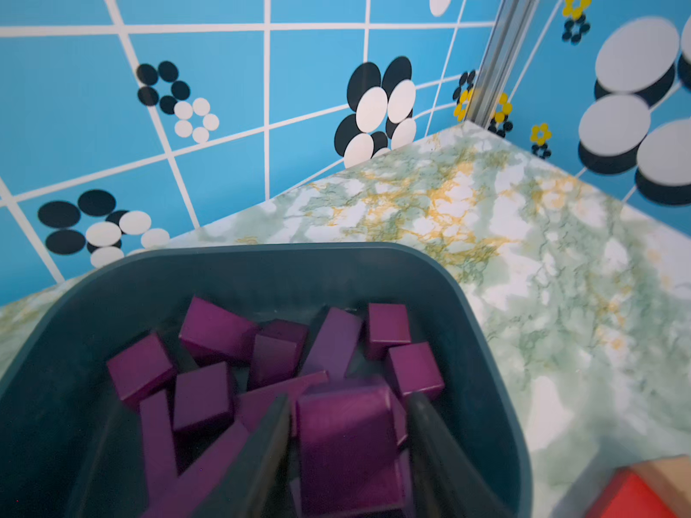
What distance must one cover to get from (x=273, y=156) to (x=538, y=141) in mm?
456

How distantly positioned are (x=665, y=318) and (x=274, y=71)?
0.429 meters

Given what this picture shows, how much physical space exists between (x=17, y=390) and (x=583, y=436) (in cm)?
33.1

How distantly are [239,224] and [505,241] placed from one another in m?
0.290

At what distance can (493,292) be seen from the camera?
0.277 metres

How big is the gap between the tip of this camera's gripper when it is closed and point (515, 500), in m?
0.096

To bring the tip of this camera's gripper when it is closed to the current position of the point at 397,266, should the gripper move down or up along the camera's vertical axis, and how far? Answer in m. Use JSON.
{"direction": "up", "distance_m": 0.041}

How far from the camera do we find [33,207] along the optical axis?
21.8 centimetres

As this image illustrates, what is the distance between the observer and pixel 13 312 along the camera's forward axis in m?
0.225

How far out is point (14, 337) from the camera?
21.3cm

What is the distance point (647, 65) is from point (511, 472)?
503 millimetres

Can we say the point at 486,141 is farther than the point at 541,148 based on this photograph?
No

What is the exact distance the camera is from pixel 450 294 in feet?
0.638

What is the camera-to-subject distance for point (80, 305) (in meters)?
0.168

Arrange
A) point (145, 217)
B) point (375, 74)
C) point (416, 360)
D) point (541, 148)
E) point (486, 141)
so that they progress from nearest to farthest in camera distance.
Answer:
point (416, 360), point (145, 217), point (375, 74), point (486, 141), point (541, 148)

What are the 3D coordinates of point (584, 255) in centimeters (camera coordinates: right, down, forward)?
(26.0, -0.4, 31.8)

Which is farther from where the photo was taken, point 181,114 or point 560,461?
point 181,114

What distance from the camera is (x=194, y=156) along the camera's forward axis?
27.1 centimetres

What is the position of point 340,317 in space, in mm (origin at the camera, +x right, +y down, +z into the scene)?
(-3, 42, 226)

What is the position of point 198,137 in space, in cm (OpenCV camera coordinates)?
(-13.7, -10.7, 26.4)

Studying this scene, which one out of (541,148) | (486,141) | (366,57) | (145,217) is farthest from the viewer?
(541,148)

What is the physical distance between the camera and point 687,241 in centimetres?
34.7

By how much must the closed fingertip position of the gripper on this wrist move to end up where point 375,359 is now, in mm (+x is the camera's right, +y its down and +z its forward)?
(23, 24, 122)

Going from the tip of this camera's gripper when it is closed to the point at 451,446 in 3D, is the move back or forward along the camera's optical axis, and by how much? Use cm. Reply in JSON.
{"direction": "back", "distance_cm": 2.4}

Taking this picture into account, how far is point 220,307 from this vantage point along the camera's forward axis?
0.208 m

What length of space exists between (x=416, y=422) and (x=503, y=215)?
1.073 ft

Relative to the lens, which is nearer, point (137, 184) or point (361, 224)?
point (137, 184)
